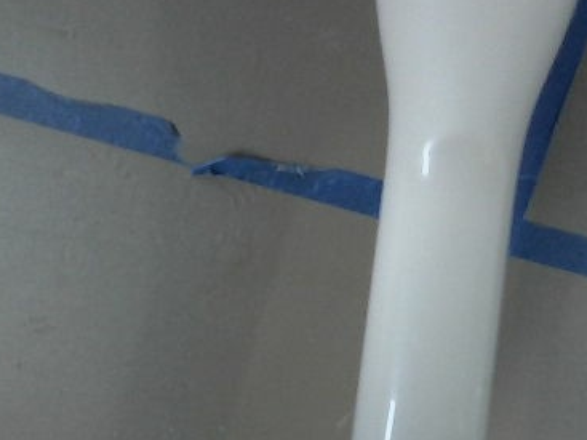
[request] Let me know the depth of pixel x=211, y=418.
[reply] 20.6 cm
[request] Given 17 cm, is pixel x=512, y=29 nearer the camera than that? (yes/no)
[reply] Yes
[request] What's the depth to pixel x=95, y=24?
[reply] 18.2 cm
